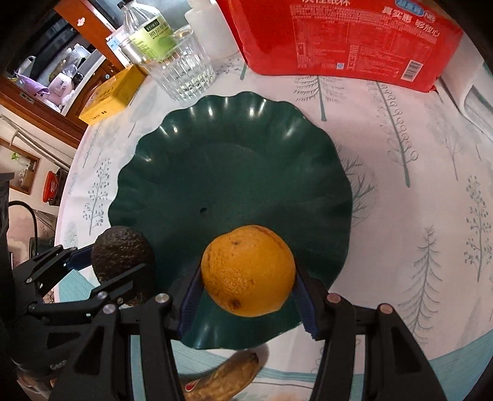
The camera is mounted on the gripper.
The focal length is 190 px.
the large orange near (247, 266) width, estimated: 5.0 cm.
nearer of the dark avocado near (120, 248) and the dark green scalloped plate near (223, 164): The dark avocado.
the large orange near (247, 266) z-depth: 8.6 cm.
